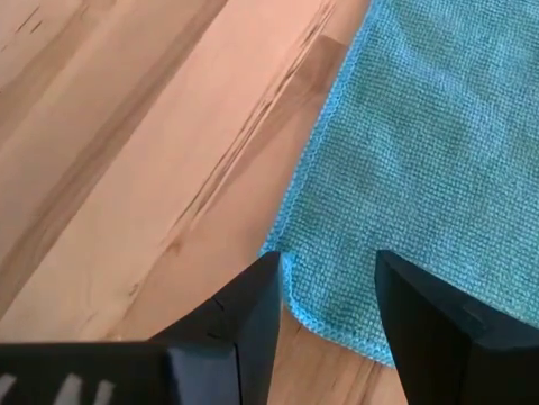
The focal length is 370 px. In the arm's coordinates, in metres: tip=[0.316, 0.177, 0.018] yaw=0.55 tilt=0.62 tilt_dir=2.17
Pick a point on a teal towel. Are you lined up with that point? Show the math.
Teal towel: at (475, 167)
Where the gripper would land, going straight down: (323, 272)
Offset right in the picture ≈ 0.062 m
Offset up in the picture ≈ 0.043 m
Picture right, in the arm's axes = (cos(yaw), sin(yaw)) = (cos(0.55), sin(0.55)) = (0.853, 0.523)
Picture up, in the arm's axes = (-sin(yaw), cos(yaw)) = (-0.523, 0.853)
Move = offset right * picture right + offset up * picture up = 0.062 * (0.853, 0.523) + 0.043 * (-0.523, 0.853) = (0.030, 0.069) m
New position = tip + move = (0.316, 0.177) + (0.030, 0.069) = (0.346, 0.246) m
Distance to move = sqrt(0.030^2 + 0.069^2) = 0.075 m
Lined up (within 0.02 m)? 0.075 >= 0.02, so no
